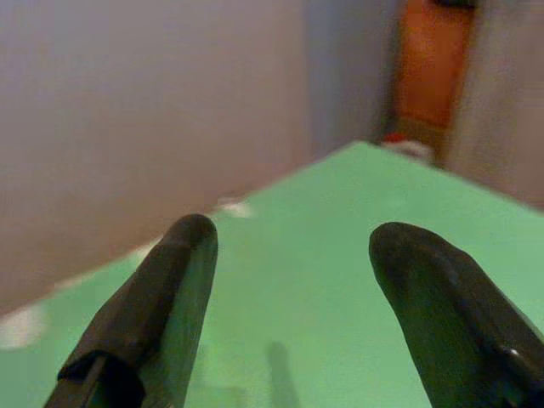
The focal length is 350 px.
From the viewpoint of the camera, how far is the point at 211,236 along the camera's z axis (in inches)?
3.79

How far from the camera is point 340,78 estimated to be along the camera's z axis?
2.876 ft

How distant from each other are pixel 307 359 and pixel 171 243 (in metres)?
0.22

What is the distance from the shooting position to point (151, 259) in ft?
0.24

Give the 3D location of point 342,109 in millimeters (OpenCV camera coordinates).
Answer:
(192, -266, 925)

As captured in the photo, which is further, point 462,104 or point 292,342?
point 462,104

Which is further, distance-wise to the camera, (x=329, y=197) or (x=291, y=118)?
(x=291, y=118)

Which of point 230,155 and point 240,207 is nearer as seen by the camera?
point 240,207

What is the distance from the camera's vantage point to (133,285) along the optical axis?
6.7cm

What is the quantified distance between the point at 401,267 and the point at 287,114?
2.641 ft

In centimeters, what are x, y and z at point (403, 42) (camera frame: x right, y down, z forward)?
(35.5, -44.5, 91.7)

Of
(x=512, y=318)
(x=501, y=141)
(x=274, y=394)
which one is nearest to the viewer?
(x=512, y=318)

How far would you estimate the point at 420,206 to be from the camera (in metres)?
0.40

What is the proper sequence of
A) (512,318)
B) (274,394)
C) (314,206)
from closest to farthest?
(512,318)
(274,394)
(314,206)

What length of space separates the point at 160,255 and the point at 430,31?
0.99m

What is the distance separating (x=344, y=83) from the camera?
34.97 inches

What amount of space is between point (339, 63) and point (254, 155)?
0.32 meters

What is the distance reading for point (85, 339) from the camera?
0.198 ft

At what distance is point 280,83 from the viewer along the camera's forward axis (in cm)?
81.3

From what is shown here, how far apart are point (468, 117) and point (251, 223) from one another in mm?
706

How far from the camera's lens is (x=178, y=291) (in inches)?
2.60

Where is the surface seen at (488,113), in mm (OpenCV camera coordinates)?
(508, -223, 798)

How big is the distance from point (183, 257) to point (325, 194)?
1.194ft
